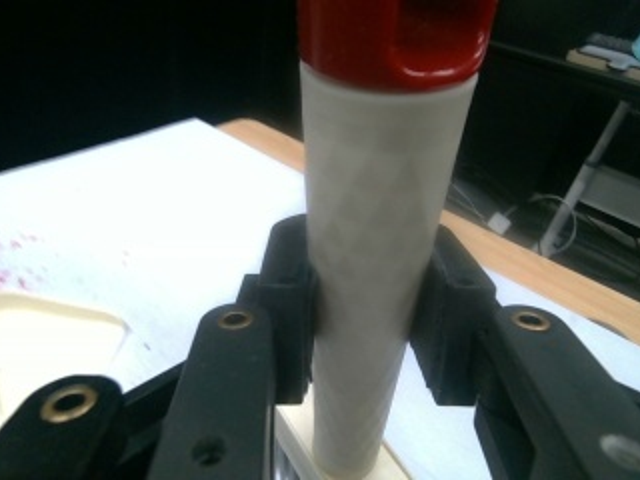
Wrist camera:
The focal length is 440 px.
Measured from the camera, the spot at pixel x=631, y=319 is 41.3 centimetres away.
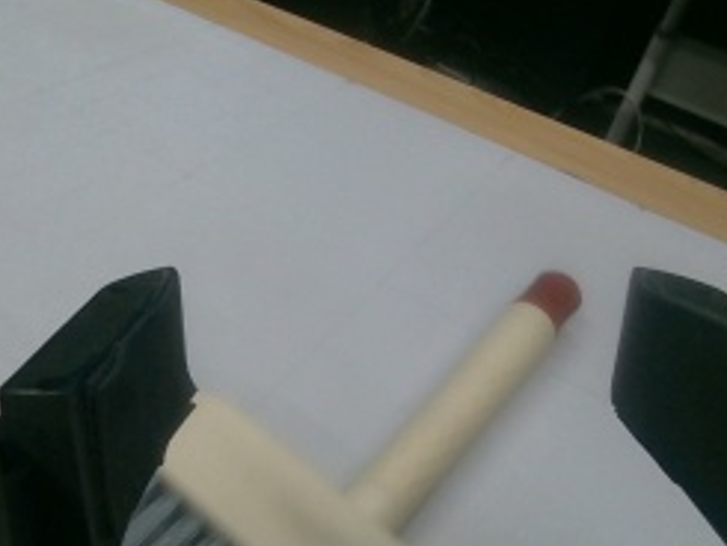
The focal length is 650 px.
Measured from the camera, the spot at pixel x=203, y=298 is 27.1 centimetres away.
